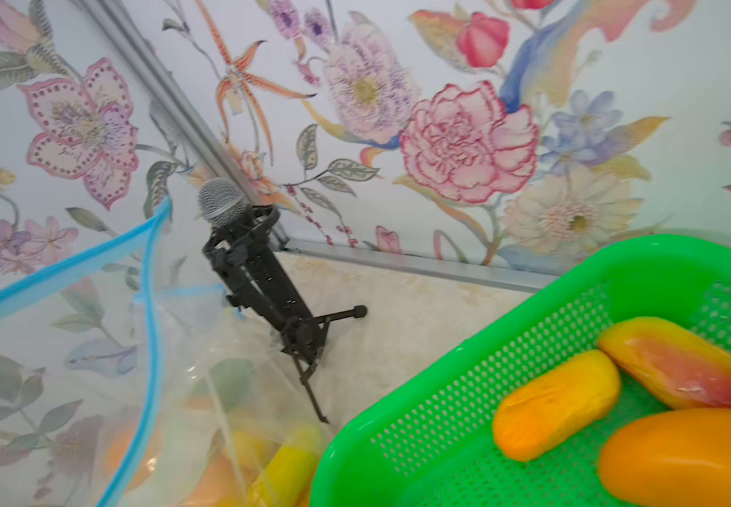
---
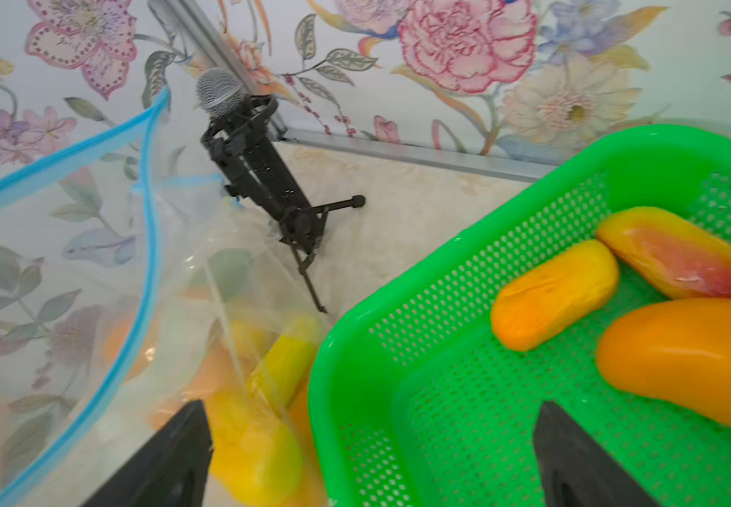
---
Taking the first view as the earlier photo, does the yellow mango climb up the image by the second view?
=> yes
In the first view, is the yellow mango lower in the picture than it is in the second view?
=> yes
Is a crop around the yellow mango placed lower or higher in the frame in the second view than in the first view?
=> higher
